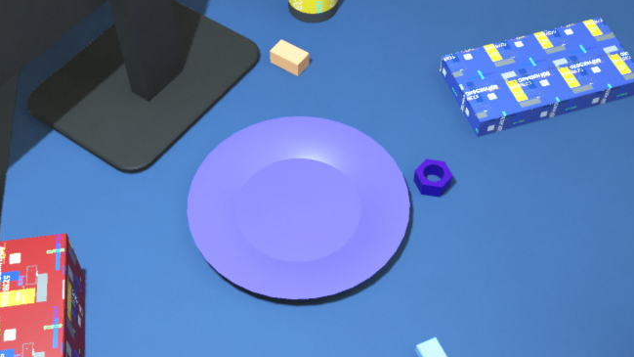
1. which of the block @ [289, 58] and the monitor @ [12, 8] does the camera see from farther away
the block
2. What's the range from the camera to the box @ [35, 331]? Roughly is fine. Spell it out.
sixty-nine centimetres
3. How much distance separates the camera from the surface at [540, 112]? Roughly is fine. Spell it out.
ninety-one centimetres
